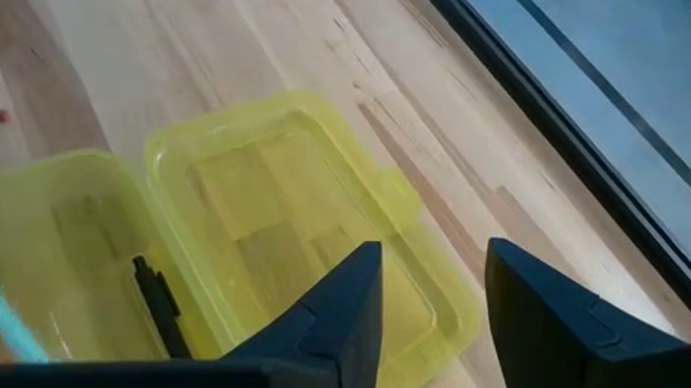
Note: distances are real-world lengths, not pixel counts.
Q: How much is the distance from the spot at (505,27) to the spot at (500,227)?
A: Around 168.1cm.
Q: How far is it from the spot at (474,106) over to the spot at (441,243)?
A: Straight line: 13.8cm.
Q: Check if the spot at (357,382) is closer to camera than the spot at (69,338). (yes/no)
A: Yes
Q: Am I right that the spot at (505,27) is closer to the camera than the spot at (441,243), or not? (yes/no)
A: No
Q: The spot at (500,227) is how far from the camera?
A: I'd say 34.9cm.
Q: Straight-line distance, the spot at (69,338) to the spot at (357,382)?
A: Around 25.2cm, point to point.
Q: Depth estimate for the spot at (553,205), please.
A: The spot at (553,205) sits about 36.7cm away.
